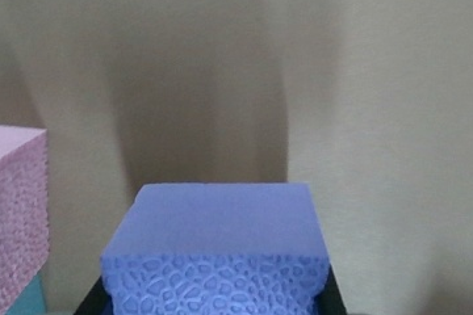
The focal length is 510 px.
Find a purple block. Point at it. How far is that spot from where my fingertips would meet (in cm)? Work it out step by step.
Where the fingertips would meet: pixel (219, 305), depth ≈ 16.4 cm
Purple block: pixel (216, 268), depth ≈ 12.9 cm
Ahead = object depth - fingertip depth = 12.9 - 16.4 = -3.5 cm
Right of the fingertips ≈ 0.1 cm
Down from the fingertips ≈ -2.3 cm
Straight-line distance = √(ahead² + right² + down²) = √((-3.5)² + 0.1² + (-2.3)²) = 4.2 cm
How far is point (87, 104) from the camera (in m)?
0.212
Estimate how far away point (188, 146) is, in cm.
21.6
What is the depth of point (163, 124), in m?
0.214
